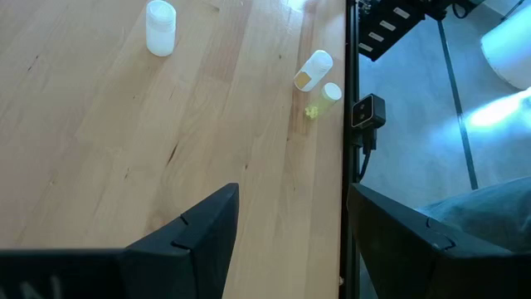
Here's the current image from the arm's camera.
Horizontal centring check: should the white bottle near (161, 15) move left or right, with the camera held still?
(A) left (B) right
B
Could the fingertips reach the small whitish bottle near (316, 67) only by traveling more than 20 cm in a straight line?
(A) No (B) Yes
B
The white bottle near (161, 15) remains still. In the picture, must the small whitish bottle near (316, 67) travel down or up to get to it?
(A) down (B) up
B
